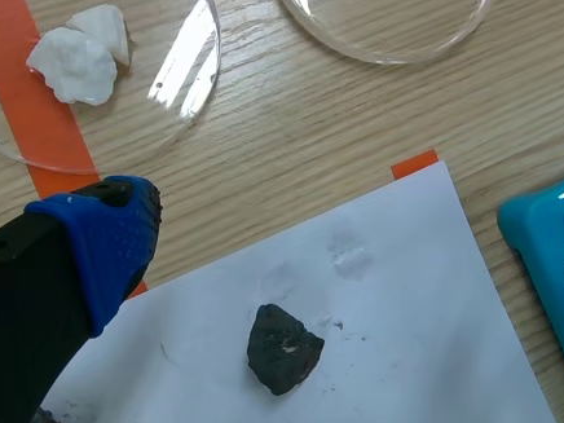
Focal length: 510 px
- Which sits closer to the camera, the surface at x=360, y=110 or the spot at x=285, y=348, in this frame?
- The spot at x=285, y=348
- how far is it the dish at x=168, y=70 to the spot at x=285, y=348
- 10 cm
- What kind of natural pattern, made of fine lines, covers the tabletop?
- Woodgrain
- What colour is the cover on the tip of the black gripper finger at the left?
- The cover on the gripper fingertip is blue.
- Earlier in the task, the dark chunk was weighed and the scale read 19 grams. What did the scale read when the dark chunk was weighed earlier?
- The scale read 19 grams.
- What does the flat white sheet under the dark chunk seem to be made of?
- It seems to be made of paper.
